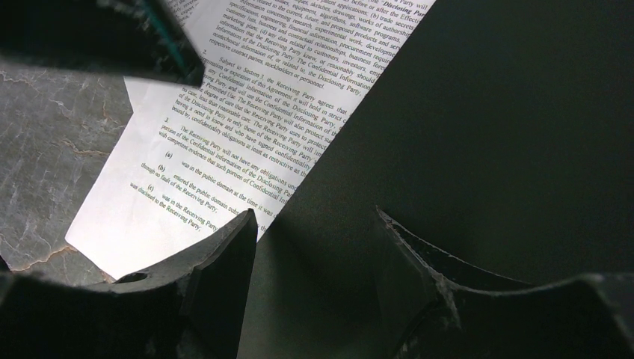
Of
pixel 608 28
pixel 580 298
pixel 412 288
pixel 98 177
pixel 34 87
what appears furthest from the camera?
pixel 34 87

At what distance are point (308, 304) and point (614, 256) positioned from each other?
128 millimetres

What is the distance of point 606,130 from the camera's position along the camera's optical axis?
0.137 m

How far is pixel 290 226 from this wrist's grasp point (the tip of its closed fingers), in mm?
18

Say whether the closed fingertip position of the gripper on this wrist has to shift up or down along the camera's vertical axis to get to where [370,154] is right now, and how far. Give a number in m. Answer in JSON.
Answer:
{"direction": "up", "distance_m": 0.030}

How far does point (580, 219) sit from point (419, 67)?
9.7 cm

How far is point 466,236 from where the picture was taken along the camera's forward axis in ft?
0.466

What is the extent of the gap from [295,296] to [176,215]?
0.081m

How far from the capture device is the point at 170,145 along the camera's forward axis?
0.621ft

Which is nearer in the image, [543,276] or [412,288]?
[412,288]

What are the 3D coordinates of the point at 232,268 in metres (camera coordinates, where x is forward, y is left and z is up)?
(0.105, 0.027, -0.029)

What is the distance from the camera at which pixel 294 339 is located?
15.1cm

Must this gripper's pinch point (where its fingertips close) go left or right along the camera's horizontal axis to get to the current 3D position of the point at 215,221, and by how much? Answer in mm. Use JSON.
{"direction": "left", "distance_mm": 52}

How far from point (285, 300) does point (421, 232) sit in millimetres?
72

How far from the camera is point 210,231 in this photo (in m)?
0.172

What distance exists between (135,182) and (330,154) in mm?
118

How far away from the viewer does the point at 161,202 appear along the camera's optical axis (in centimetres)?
18.3

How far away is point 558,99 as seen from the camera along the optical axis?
0.473 ft

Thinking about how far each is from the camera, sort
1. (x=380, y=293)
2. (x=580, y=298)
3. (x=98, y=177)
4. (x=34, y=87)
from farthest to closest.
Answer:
(x=34, y=87), (x=98, y=177), (x=380, y=293), (x=580, y=298)

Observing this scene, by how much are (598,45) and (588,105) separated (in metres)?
0.029

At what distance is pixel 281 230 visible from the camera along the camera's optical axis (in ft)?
0.534

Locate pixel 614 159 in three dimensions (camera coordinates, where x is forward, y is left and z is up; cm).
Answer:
(13.5, -12.6, 0.9)

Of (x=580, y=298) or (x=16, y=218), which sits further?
(x=16, y=218)

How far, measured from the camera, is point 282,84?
0.587 feet

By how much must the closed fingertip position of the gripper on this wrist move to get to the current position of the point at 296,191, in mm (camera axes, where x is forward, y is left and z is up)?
(15, 8, 11)

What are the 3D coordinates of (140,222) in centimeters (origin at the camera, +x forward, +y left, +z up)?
(18.4, 10.0, -2.4)
